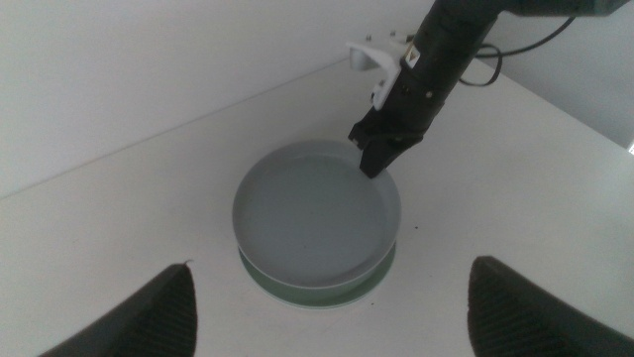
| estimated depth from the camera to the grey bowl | 519mm |
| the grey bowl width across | 184mm |
